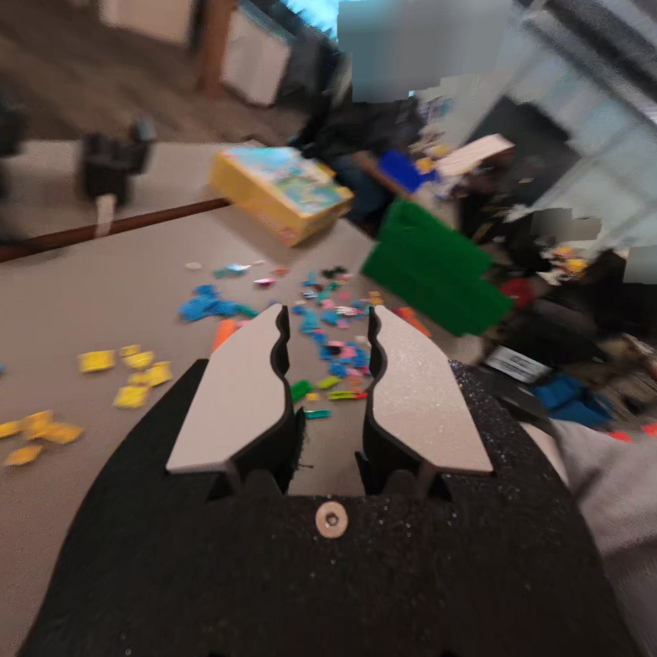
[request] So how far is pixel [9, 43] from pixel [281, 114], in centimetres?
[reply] 304.0
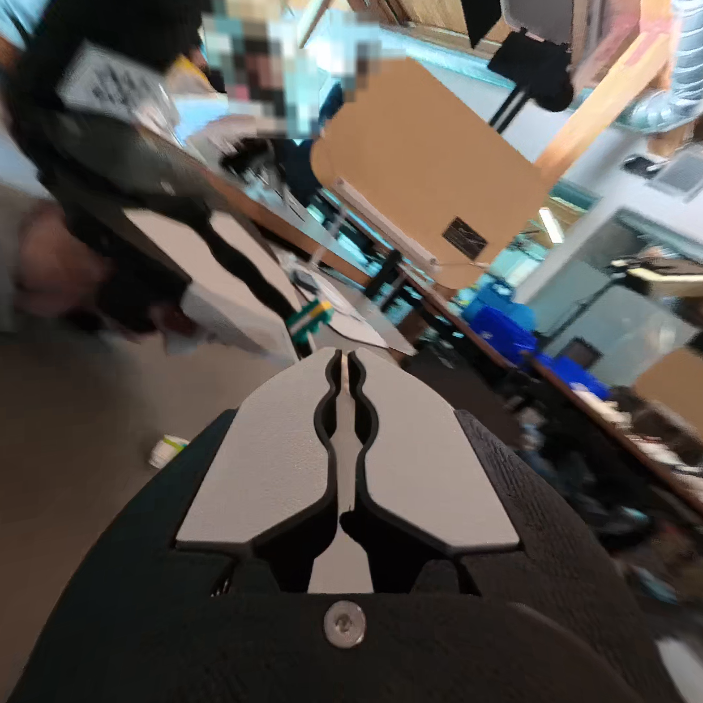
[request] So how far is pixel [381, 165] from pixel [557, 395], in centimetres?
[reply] 143.8
